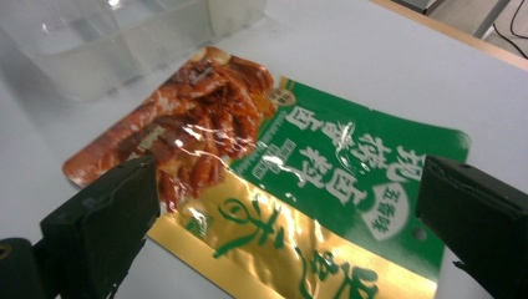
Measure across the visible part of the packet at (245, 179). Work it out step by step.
Real span ≈ 23.0 cm
Edge pixels: (107, 132), (442, 246)
Span in the image = √((442 − 107)² + (246 − 132)²) = 354 px
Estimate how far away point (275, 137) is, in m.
0.191
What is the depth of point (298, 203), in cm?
16.6
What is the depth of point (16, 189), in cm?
18.1
